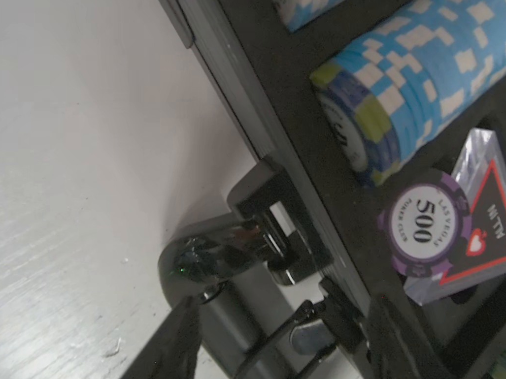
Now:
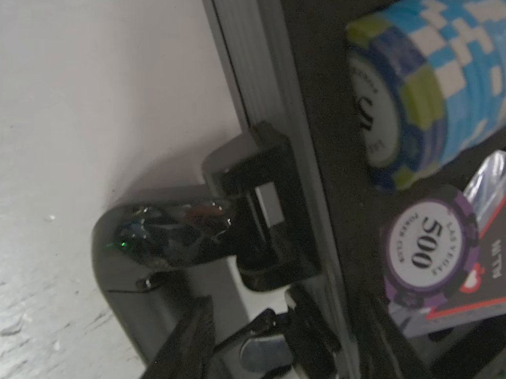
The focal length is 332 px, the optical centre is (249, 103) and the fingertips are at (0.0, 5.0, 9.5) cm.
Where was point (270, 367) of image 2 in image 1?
[317, 348]
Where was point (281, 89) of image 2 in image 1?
[269, 134]
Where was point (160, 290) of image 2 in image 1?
[216, 299]
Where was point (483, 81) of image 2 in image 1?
[418, 95]
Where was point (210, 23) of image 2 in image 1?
[214, 89]
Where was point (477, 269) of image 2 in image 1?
[478, 234]
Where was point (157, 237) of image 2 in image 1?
[206, 259]
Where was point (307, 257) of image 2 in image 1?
[319, 252]
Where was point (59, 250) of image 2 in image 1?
[136, 284]
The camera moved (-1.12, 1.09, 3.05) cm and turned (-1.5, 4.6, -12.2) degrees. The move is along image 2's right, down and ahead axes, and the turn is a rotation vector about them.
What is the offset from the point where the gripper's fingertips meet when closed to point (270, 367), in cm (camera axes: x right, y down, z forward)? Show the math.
Same point in image 1: (317, 348)
Lens distortion: small, but non-square pixels can throw off triangulation
Depth by eye ≈ 12.3 cm
Right of the camera ≈ 0.8 cm
Down from the camera ≈ 9.2 cm
Offset = (right, down, depth) − fingertips = (0.8, 9.2, 12.3) − (0.0, 5.0, 9.5) = (0.8, 4.2, 2.8) cm
Would closing now pinch that exact spot? no
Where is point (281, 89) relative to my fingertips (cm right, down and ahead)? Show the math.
Same point in image 1: (269, 134)
Lens distortion: small
Corrected for the turn = (269, 134) rotated by (1.5, -4.6, 12.2) degrees = (236, 126)
Parallax in x = 236 − 281 = -45 px
Pixels from centre = 236 − 249 = -13 px
Depth = (focal length × move right − pixels from centre × move ahead) ÷ parallax = (332 × (-1.12) − (-13) × 3.05) ÷ (-45) = (-371.84 − (-39.65)) ÷ (-45) = -332.19 ÷ (-45) = 7.4 cm
Right of the camera = (x − centre x) × depth ÷ focal length = (281 − 249) × 7.4 ÷ 332 = 0.7 cm
Down from the camera = (y − centre y) × depth ÷ focal length = (89 − 103) × 7.4 ÷ 332 = -0.3 cm
Offset = (right, down, depth) − fingertips = (0.7, -0.3, 7.4) − (0.0, 5.0, 9.5) = (0.7, -5.3, -2.1) cm
Would closing now pinch that exact spot? no
